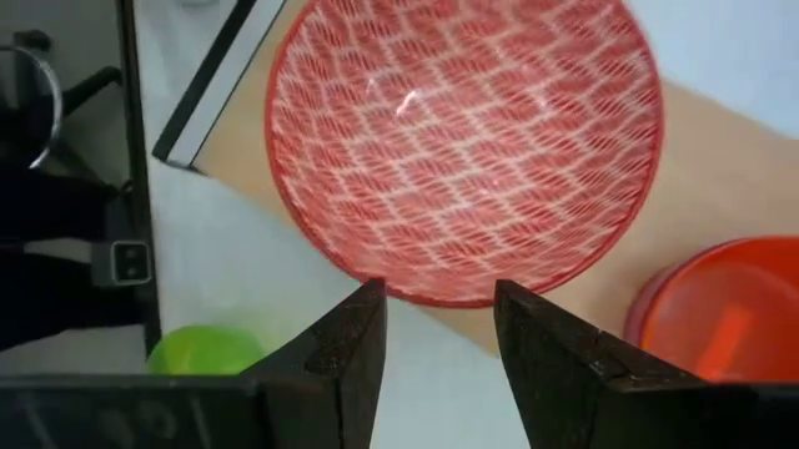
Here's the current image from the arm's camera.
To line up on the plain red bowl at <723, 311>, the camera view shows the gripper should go down.
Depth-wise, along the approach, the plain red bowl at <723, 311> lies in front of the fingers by 9.3 centimeters.
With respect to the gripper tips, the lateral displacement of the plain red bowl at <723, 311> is 16.4 centimeters right.
